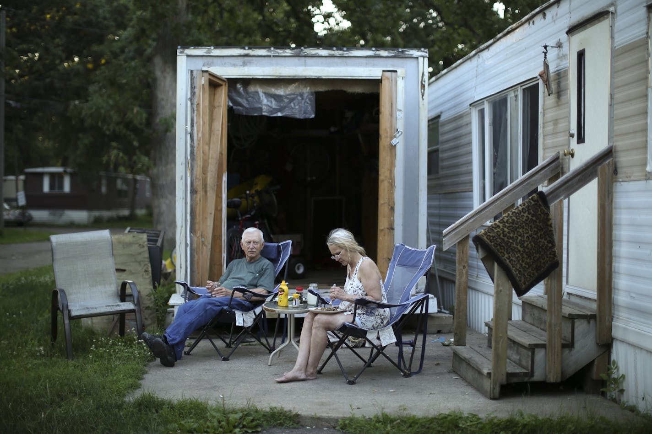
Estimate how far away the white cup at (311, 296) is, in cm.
591.8
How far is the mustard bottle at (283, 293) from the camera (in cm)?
587.9
